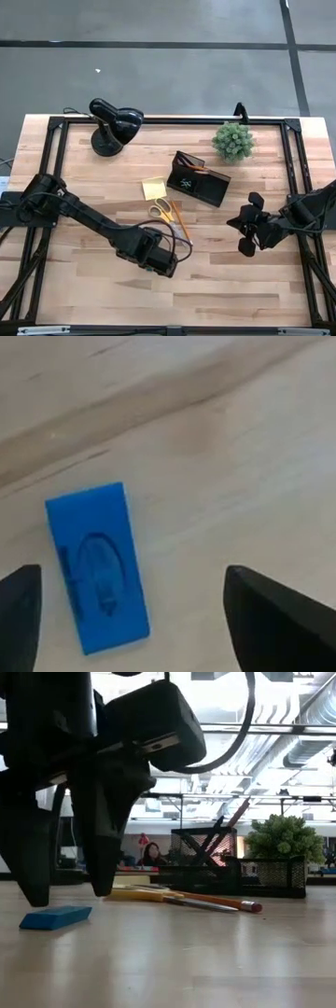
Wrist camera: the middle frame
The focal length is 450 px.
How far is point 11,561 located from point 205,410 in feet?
0.20

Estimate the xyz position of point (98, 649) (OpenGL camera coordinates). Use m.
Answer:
(-0.020, -0.041, -0.124)

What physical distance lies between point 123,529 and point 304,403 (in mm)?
58

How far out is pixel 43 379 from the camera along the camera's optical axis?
0.326 ft

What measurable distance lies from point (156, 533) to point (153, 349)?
0.05 metres

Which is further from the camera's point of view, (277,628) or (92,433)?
(92,433)

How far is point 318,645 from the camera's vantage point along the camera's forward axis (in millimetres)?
73

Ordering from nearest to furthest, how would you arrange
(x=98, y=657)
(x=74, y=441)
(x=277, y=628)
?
(x=277, y=628)
(x=74, y=441)
(x=98, y=657)

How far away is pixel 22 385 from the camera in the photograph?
98 mm

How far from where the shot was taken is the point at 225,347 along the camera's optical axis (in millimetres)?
111

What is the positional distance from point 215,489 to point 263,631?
4.5 cm

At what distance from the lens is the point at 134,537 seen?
0.12m

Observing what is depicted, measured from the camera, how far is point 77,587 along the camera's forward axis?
0.376 ft

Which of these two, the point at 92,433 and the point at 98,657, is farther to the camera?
the point at 98,657

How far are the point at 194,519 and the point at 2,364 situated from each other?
6.3 centimetres

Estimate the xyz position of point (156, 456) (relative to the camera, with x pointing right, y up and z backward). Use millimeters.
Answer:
(-3, 12, -114)

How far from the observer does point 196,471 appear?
11.9 centimetres

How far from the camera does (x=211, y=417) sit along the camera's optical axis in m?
0.12

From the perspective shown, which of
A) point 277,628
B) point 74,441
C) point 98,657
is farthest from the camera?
point 98,657

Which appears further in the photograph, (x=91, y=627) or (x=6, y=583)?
(x=91, y=627)

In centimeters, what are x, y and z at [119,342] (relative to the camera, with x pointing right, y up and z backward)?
(-1.1, 3.7, -10.2)

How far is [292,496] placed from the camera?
0.13 meters

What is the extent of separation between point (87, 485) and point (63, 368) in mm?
29
